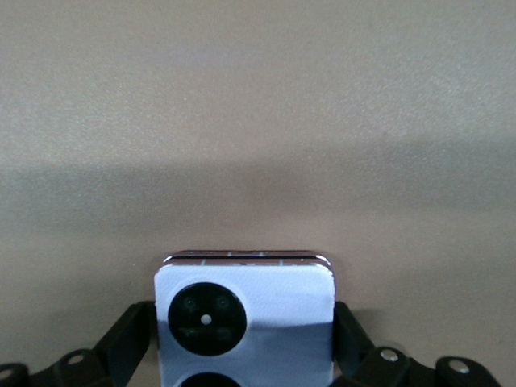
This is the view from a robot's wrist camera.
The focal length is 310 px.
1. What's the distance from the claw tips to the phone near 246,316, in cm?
4.1
